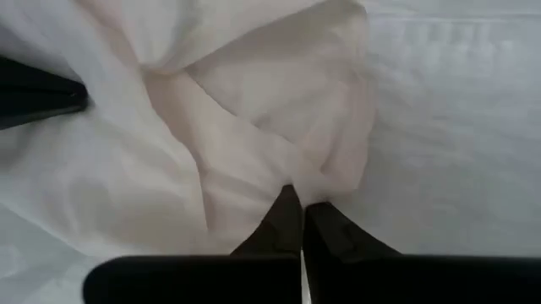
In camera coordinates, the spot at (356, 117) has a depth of 10.6cm.
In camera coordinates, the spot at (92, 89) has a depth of 12.4cm.
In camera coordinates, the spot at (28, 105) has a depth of 11.1cm.
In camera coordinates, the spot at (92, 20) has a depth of 11.8cm.
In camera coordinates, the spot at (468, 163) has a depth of 9.9cm.
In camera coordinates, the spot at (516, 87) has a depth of 9.1cm.
